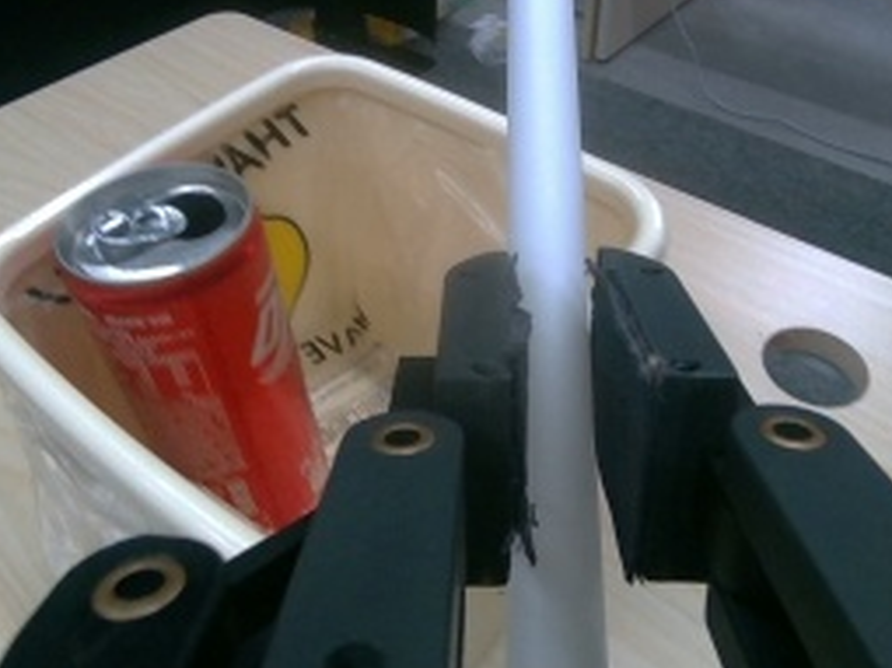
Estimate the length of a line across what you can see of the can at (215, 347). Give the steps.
Actual span ~ 5.0 cm
Opposite edges: (123, 378), (289, 323)
Span in the image = sqrt((289 - 123)**2 + (378 - 323)**2) = 175 px
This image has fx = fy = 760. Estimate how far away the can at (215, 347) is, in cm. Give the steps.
Depth = focal length * actual span / span in the image = 760 * 5.0 / 175 = 21.7 cm
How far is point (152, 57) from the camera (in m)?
0.585
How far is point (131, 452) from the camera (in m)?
0.167
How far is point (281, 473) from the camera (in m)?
0.262
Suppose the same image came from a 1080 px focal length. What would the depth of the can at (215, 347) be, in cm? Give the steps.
Depth = focal length * actual span / span in the image = 1080 * 5.0 / 175 = 30.9 cm
